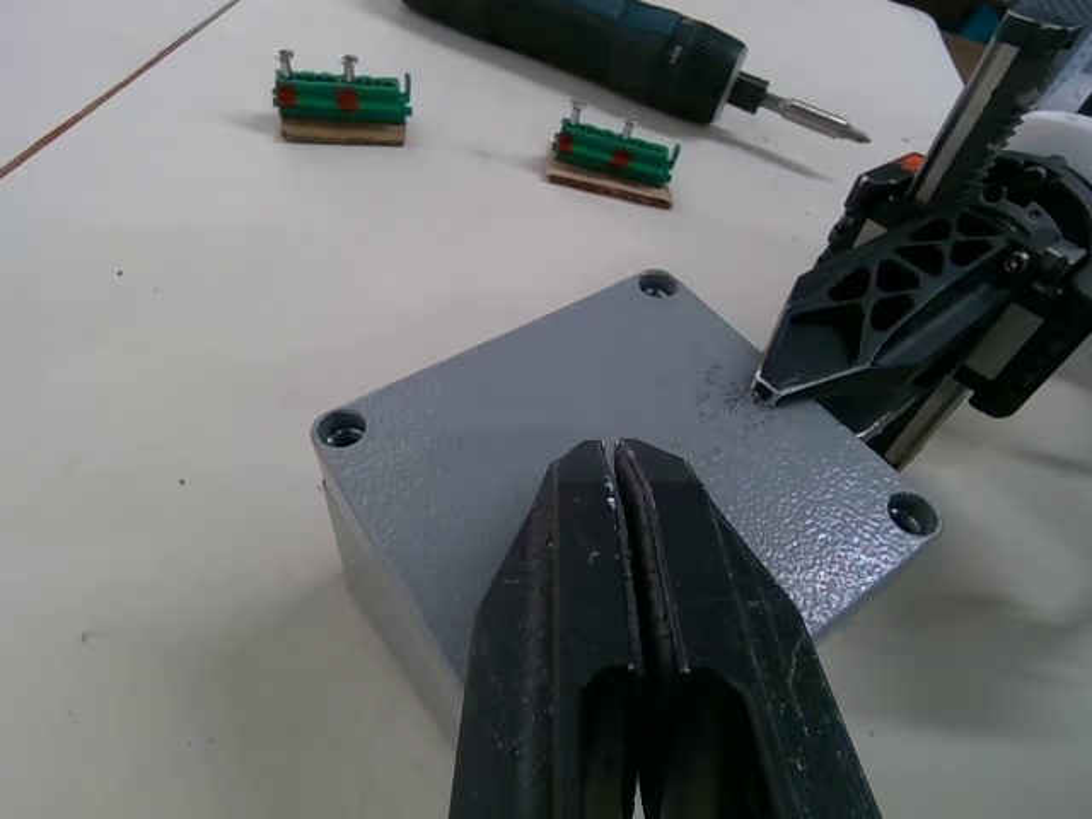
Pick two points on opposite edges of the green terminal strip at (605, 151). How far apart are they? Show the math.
Physical size ≈ 4.5 cm
Edge pixels: (555, 139), (673, 167)
Size in pixels = √((673 - 555)² + (167 - 139)²) = 121 px
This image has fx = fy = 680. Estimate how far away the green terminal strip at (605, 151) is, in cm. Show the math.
Depth = focal length · physical size / size in pixels = 680 · 4.5 / 121 = 25.3 cm
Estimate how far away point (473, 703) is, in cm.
6.0
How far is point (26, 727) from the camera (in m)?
0.115
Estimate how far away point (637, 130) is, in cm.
28.7
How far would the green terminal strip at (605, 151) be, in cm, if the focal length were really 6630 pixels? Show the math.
Depth = focal length · physical size / size in pixels = 6630 · 4.5 / 121 = 246.6 cm
